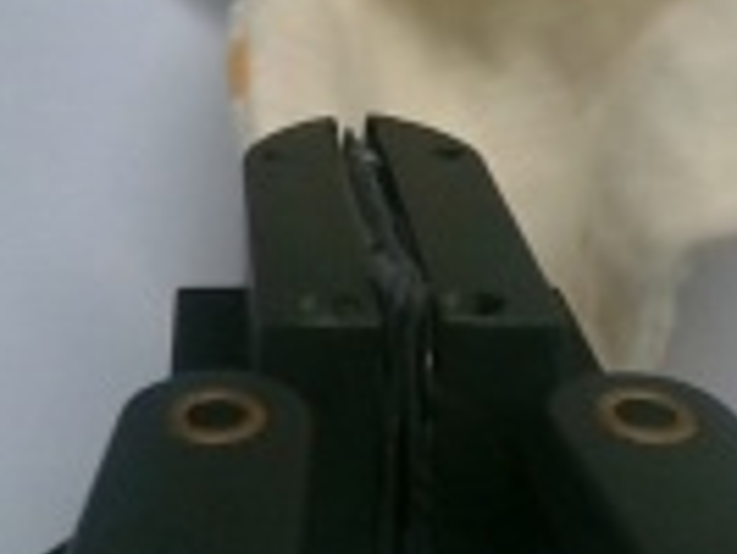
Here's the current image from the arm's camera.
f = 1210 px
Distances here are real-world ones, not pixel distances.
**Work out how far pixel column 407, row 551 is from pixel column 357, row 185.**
About 2.9 cm apart.

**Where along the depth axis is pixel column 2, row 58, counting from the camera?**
Looks like 16.3 cm.

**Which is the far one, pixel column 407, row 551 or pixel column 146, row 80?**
Farther: pixel column 146, row 80

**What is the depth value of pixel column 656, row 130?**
Maybe 12.7 cm.

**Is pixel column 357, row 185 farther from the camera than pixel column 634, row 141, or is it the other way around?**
It would be pixel column 634, row 141.

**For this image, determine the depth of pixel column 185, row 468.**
6.6 cm or so.

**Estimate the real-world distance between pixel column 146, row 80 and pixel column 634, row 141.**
Estimated: 6.7 cm.

